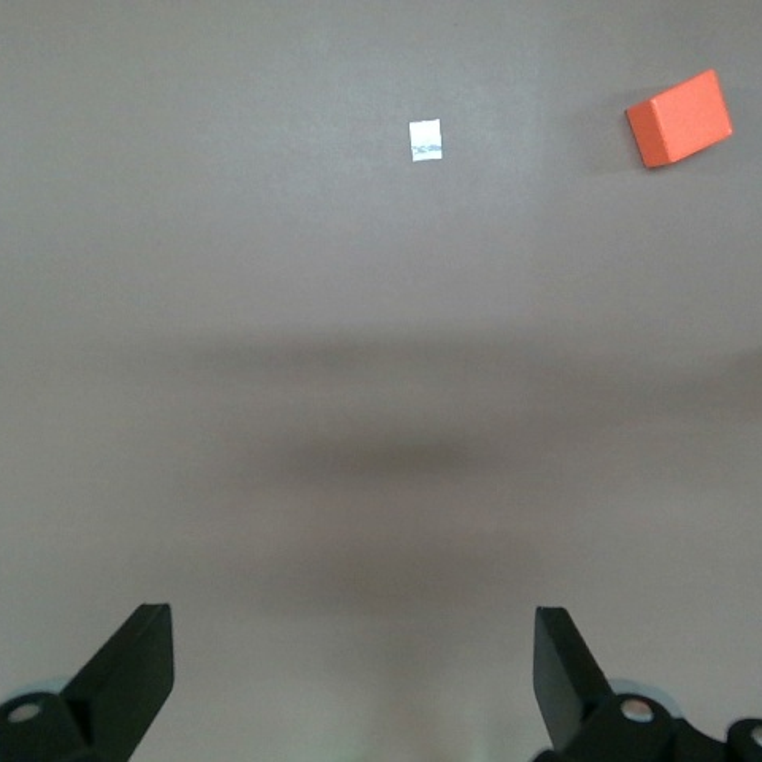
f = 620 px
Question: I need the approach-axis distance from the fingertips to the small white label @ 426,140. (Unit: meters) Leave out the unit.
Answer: 0.346

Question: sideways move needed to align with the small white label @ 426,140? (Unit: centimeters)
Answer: right: 3.5

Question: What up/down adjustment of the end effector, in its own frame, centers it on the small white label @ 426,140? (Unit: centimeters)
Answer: up: 23.0

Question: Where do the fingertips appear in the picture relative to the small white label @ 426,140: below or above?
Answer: below

